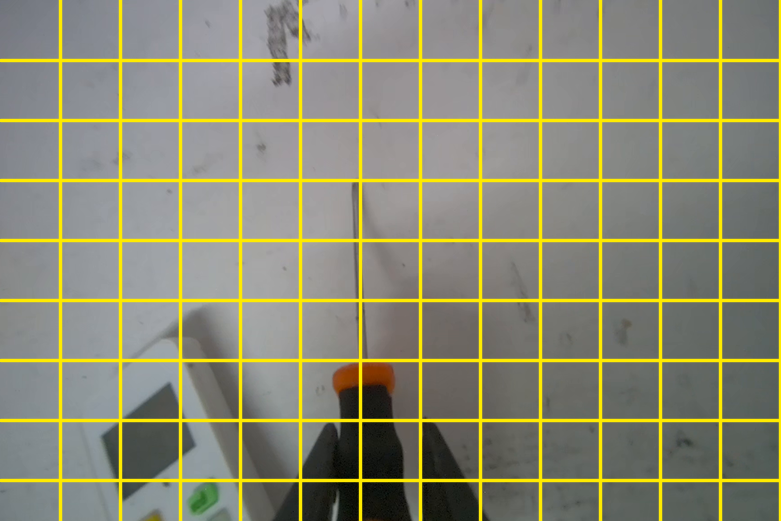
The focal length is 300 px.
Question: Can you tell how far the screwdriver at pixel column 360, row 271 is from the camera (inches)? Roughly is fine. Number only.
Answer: 5

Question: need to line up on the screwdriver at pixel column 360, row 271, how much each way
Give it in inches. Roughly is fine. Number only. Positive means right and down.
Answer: (0, -1)

